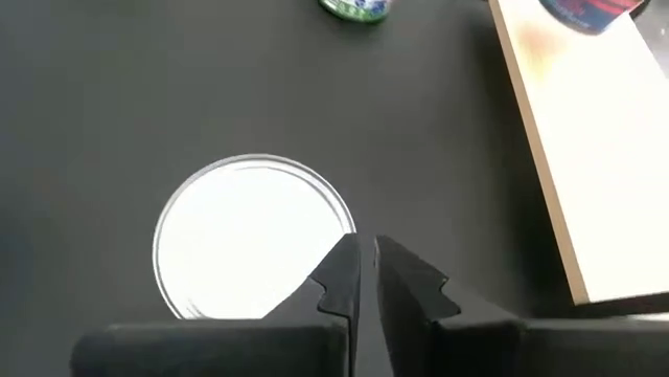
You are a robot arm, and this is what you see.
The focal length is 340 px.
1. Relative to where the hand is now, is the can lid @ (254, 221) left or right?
left
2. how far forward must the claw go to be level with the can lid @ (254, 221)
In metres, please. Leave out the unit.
0.038
